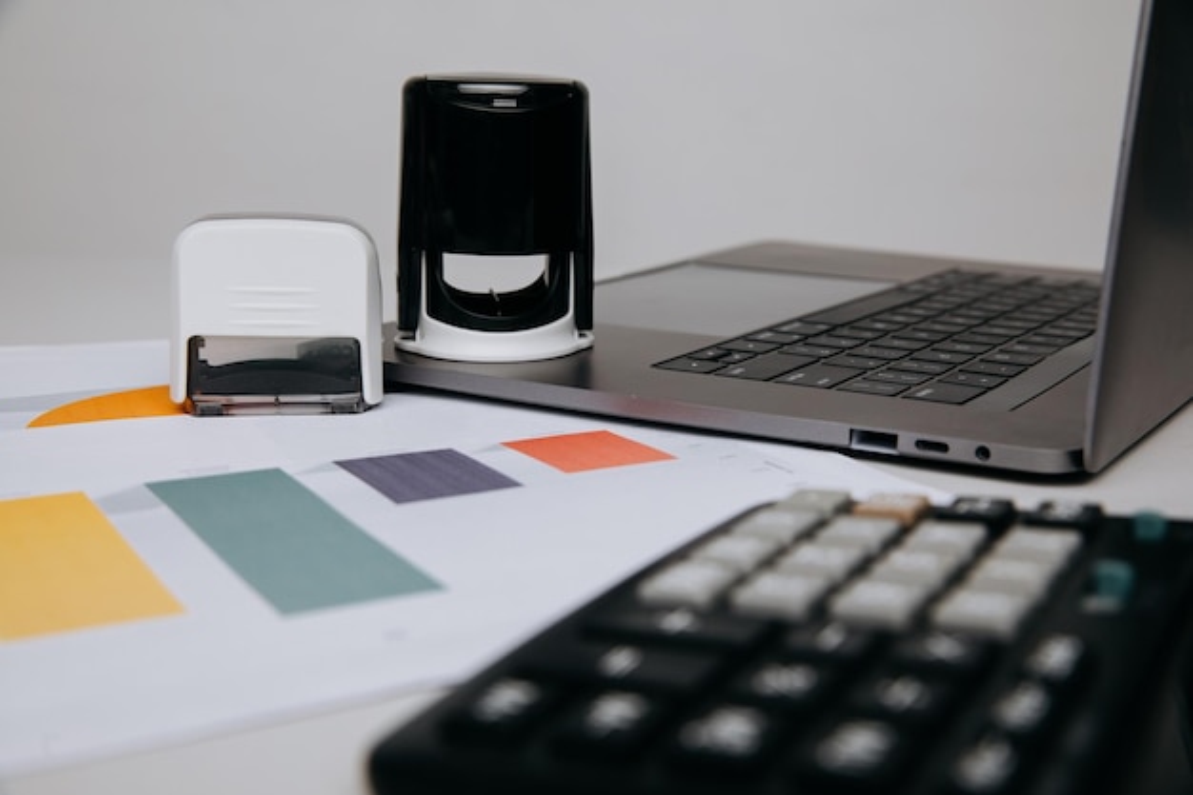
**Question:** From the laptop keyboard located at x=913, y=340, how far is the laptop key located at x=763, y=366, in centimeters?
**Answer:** The distance is about 7.2 centimeters.

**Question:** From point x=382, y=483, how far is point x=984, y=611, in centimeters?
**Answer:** The distance is about 20.0 centimeters.

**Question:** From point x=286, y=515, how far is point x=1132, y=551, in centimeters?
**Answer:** The distance is about 20.8 centimeters.

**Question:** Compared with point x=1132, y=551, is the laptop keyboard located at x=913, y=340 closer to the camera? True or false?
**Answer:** False.

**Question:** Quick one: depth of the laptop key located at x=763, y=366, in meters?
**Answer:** 0.731 meters from the camera.

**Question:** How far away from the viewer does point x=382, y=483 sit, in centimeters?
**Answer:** I'd say 63.2 centimeters.

